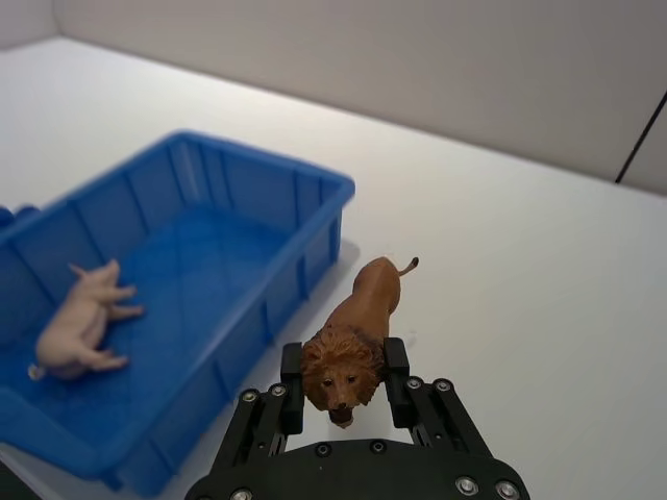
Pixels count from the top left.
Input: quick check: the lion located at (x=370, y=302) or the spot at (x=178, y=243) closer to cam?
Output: the lion located at (x=370, y=302)
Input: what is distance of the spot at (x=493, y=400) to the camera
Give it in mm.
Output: 259 millimetres
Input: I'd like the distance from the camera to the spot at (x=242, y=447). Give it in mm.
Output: 125 millimetres
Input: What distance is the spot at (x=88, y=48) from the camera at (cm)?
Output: 74.4 centimetres
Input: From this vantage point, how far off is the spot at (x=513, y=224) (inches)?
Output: 15.4 inches
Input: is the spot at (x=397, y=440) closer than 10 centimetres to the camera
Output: no
